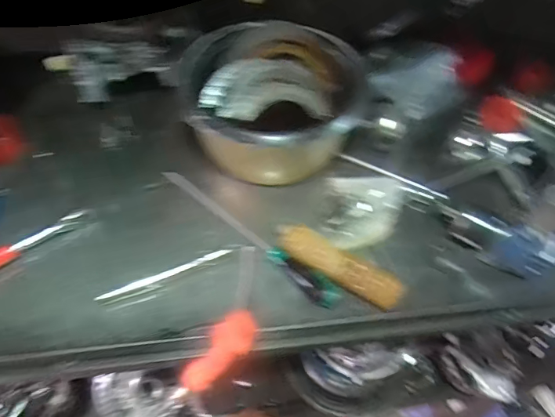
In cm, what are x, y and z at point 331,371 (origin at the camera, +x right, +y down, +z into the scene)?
(10.2, 30.5, 84.3)

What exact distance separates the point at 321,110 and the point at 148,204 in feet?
1.094

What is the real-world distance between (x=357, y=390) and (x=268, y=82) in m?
0.582

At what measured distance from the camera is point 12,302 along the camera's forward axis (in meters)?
0.594

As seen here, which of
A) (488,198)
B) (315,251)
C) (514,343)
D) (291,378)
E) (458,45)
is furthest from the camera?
(458,45)

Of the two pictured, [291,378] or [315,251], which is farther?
[291,378]

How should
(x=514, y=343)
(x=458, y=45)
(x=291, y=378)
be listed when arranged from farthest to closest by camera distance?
1. (x=458, y=45)
2. (x=291, y=378)
3. (x=514, y=343)

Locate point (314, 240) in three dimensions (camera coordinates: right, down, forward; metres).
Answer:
(0.053, 0.045, 0.642)

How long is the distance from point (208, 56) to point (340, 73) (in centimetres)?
22.6

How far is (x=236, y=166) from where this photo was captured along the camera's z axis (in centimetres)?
76.2

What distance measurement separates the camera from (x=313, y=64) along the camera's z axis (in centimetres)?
76.0

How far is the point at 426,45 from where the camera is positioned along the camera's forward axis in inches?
36.36

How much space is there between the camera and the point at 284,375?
2.986 feet

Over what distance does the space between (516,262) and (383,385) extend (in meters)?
0.440

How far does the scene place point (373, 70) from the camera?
0.927 metres

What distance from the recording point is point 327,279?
2.022 ft

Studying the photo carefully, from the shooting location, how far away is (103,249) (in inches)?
27.55

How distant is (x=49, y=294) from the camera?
0.610 meters

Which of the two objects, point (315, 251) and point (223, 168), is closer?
point (315, 251)

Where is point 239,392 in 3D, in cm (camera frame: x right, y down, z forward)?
(-7.5, 36.2, 88.5)

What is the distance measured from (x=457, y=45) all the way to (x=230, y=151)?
0.599m

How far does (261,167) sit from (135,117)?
0.285 metres
